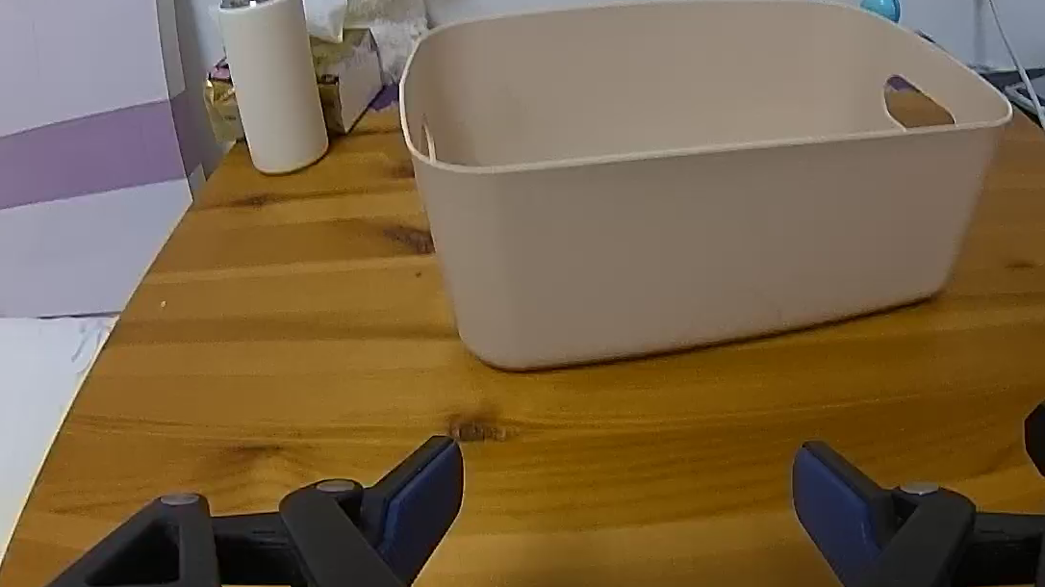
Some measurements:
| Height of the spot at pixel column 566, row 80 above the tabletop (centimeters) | 7.3 |
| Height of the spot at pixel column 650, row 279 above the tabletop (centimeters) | 5.8 |
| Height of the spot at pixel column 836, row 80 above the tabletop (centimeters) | 6.7 |
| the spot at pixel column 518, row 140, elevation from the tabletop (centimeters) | 3.7 |
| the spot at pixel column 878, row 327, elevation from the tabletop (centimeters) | 0.0 |
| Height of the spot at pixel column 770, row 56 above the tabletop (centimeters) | 8.0 |
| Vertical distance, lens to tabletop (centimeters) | 24.5 |
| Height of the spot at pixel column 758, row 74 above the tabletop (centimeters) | 6.7 |
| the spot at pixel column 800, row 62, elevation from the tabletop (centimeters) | 7.6 |
